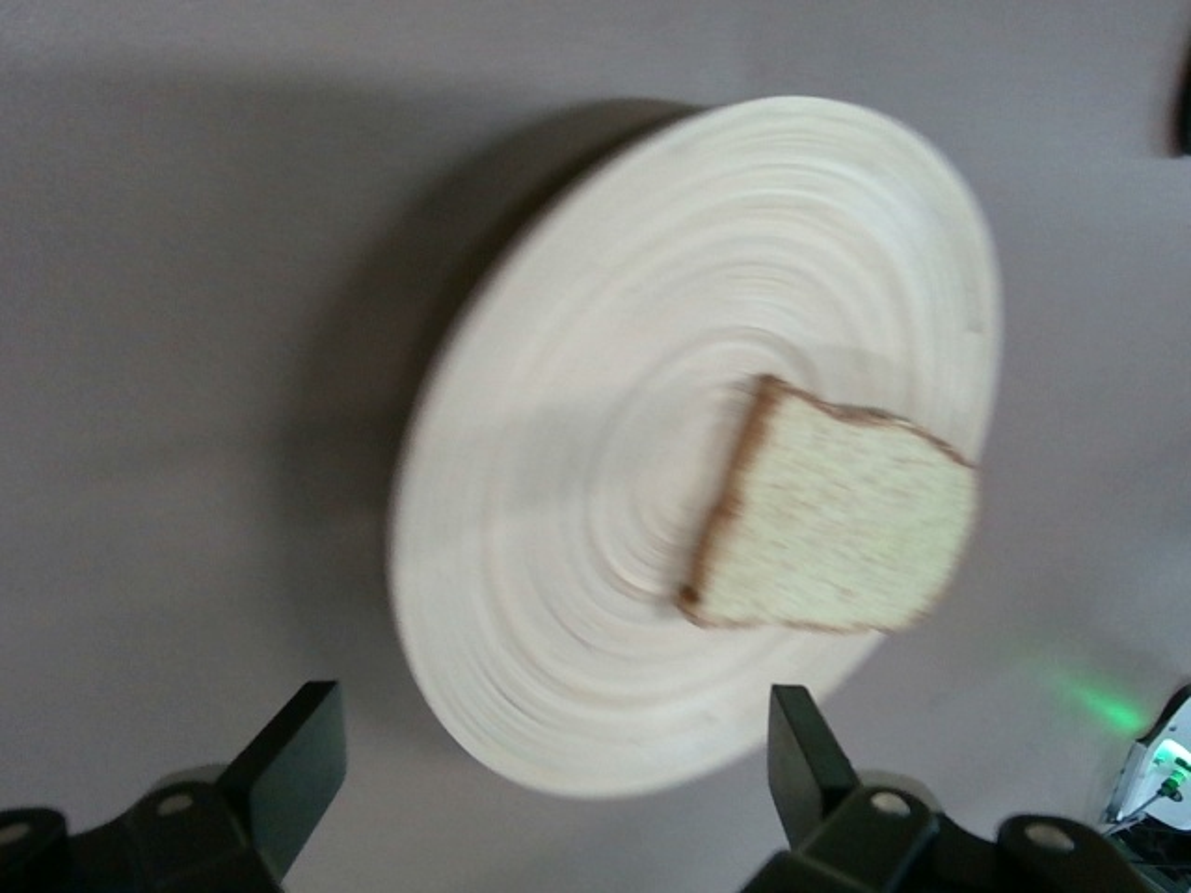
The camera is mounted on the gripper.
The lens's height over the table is 9.4 inches.
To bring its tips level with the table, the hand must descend 5.0 inches.
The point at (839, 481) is 1.5 inches above the table.
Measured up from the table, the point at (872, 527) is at 1.8 inches.
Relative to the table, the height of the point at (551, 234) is 1.5 inches.
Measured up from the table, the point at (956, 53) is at 0.0 inches.
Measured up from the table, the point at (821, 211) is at 1.1 inches.
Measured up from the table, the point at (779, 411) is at 1.2 inches.
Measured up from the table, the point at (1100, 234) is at 0.0 inches.
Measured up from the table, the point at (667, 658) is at 0.8 inches.
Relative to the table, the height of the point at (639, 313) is 0.9 inches.
